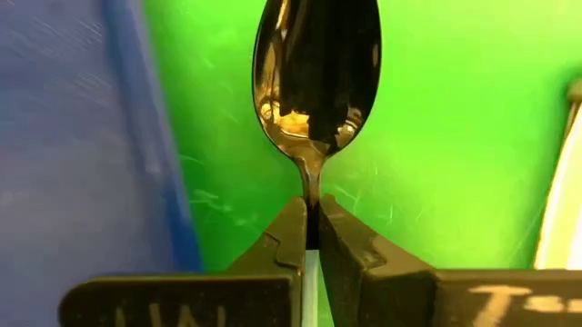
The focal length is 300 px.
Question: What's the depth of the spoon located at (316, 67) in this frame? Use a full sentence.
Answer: The spoon located at (316, 67) has a depth from the camera of 9.9 centimeters.

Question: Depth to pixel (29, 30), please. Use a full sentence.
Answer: As far as I can tell, pixel (29, 30) is 11.5 centimeters from the camera.

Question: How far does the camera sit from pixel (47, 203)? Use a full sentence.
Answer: The estimated depth of pixel (47, 203) from the camera is 11.5 centimeters.

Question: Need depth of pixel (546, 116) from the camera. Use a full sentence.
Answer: The scene depth at pixel (546, 116) is 11.5 centimeters.

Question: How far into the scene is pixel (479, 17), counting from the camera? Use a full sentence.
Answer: From where the picture was taken, pixel (479, 17) is about 11.5 centimeters away.

